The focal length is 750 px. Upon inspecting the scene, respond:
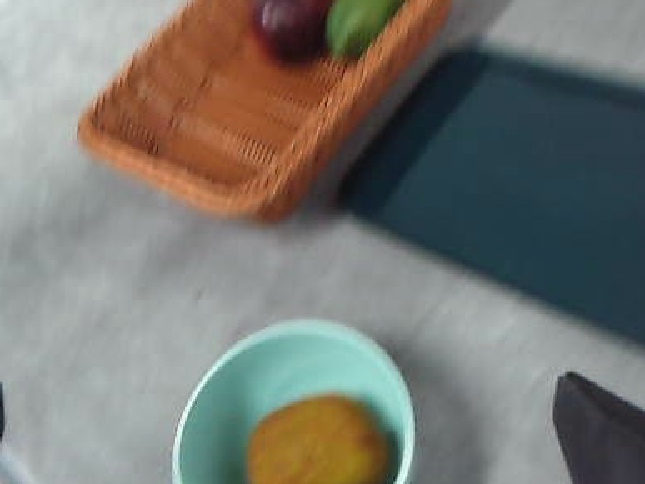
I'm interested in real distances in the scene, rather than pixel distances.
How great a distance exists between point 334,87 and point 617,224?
8.69 inches

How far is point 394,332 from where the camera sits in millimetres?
438

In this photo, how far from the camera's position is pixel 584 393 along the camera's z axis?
0.379 feet

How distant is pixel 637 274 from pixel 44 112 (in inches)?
19.94

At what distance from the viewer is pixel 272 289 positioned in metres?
0.48

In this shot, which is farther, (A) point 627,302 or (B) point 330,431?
(A) point 627,302

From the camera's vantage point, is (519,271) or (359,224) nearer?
(519,271)

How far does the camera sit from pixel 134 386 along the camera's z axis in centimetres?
47.2

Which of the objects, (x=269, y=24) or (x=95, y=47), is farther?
(x=95, y=47)

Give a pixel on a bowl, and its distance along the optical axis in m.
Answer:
(295, 379), 0.415 m

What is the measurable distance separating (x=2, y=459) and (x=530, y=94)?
1.358 ft

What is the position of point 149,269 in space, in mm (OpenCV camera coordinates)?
(-122, 19, 521)

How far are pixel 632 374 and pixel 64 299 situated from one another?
0.37 m

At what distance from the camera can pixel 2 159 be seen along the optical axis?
64.4 centimetres

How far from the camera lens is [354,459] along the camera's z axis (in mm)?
363

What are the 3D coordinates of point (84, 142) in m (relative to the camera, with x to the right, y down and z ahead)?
(-0.171, -0.071, 0.529)

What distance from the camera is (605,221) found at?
0.43 metres

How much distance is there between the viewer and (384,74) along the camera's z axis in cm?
51.8
